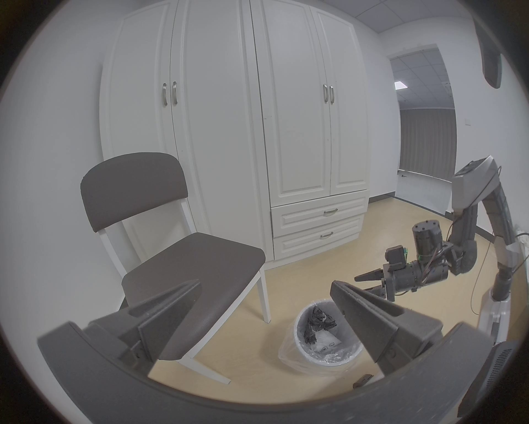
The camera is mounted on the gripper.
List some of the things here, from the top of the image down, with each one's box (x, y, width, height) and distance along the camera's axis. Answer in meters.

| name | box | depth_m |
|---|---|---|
| brown chair | [81, 152, 190, 232] | 0.376 |
| small black object | [304, 306, 32, 38] | 0.390 |

